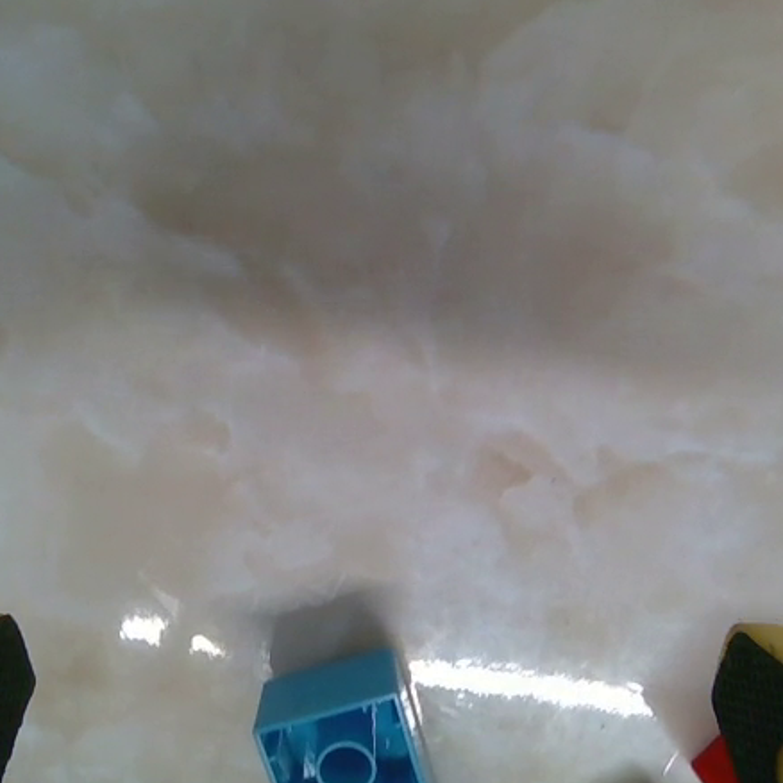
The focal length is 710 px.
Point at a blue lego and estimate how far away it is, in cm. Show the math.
Pixel: (336, 723)
Edge pixels: (268, 772), (416, 732)
Apparent size = √((416 − 268)² + (772 − 732)²) = 153 px
Real size ≈ 3.3 cm
Depth = focal length × real size ÷ apparent size = 710 × 3.3 ÷ 153 = 15.3 cm
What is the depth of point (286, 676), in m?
0.167
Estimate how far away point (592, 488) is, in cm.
16.3
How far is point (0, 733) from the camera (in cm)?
8.9
